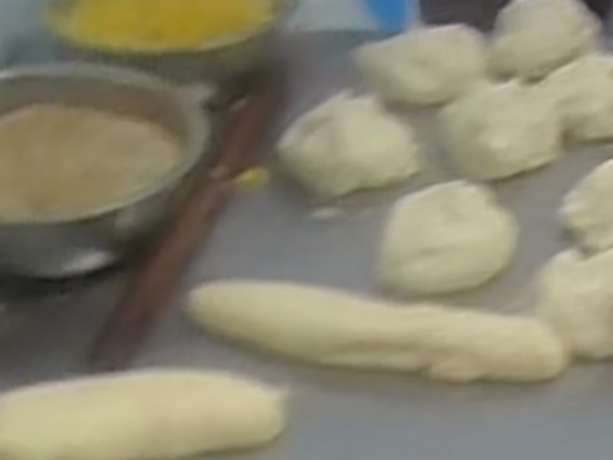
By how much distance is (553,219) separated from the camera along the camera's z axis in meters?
0.839

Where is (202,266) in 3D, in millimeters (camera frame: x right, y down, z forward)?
(-65, 22, 808)

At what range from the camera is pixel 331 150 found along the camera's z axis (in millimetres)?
892

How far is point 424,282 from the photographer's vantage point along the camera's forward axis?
2.564ft

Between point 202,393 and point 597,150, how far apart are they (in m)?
0.416

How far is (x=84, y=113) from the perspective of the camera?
91.7 cm

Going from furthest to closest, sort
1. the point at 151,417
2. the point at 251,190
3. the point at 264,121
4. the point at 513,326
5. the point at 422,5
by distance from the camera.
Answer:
the point at 422,5, the point at 264,121, the point at 251,190, the point at 513,326, the point at 151,417

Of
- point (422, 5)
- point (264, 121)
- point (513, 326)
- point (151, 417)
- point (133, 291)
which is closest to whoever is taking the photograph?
point (151, 417)

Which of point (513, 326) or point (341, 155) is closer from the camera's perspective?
point (513, 326)

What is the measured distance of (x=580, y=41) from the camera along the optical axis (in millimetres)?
1075

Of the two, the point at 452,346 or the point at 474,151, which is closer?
the point at 452,346

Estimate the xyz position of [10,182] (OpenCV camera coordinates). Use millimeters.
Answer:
(-207, -35, 894)

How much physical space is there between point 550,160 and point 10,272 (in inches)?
15.30

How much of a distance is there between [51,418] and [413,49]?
1.561 feet

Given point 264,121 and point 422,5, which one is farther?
point 422,5

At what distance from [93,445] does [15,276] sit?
16.9 centimetres

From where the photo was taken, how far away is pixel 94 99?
0.915m

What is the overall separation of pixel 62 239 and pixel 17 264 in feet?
0.107

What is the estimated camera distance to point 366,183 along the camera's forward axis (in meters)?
0.898

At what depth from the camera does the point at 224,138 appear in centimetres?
98.4

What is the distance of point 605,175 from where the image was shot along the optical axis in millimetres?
864

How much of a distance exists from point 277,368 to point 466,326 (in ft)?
0.337

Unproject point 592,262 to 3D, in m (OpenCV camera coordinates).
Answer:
(0.157, 0.020, 0.760)
